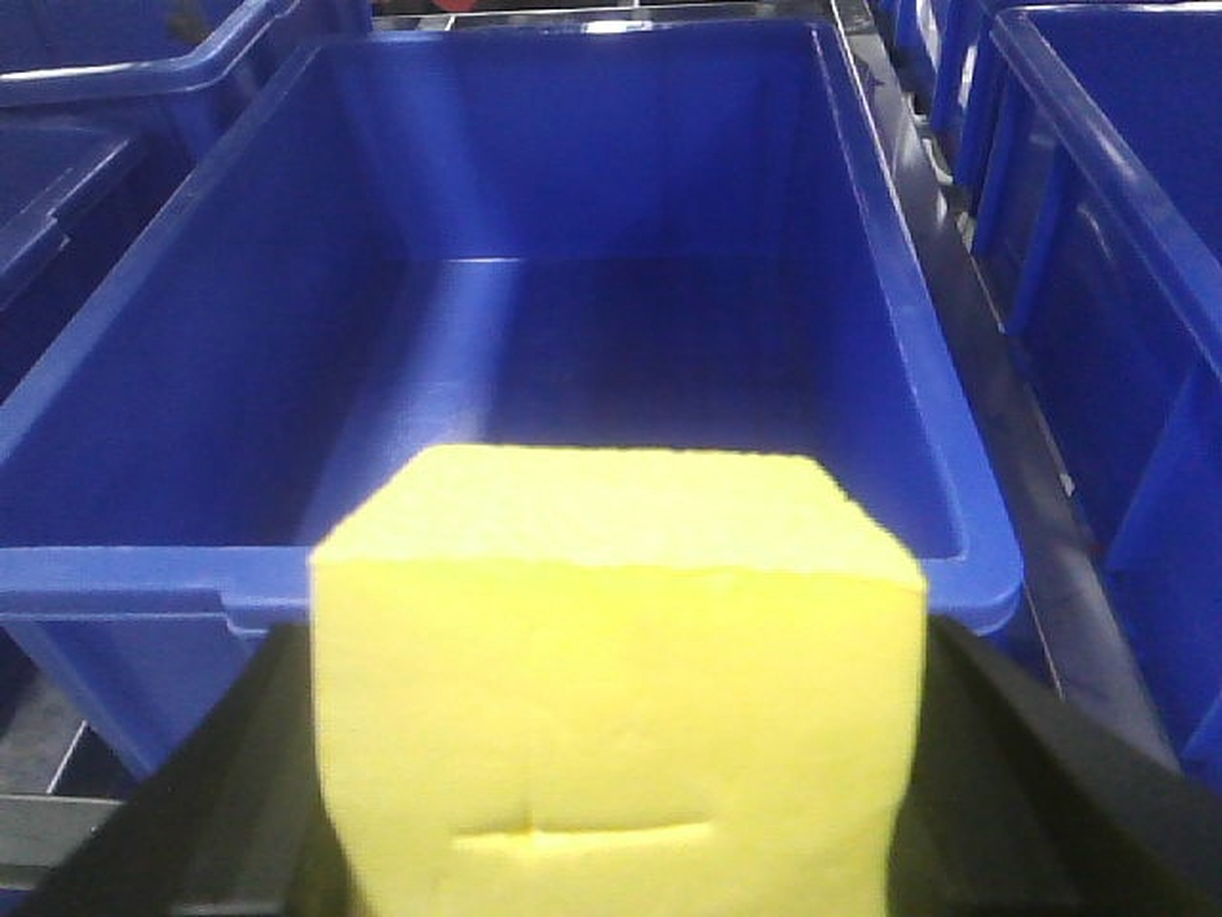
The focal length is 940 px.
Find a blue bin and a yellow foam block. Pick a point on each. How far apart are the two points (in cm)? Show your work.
Blue bin: pixel (485, 234), depth ≈ 72.3 cm
Yellow foam block: pixel (617, 679), depth ≈ 7.7 cm
Difference across the image ≈ 19.4 cm
Depth difference = 72.3 - 7.7 = 64.6 cm
Total distance = sqrt(difference across the image^2 + depth difference^2) = sqrt(19.4^2 + 64.6^2) = 67.5 cm
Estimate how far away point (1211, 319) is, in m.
0.371
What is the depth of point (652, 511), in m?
0.089
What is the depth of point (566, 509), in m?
0.088
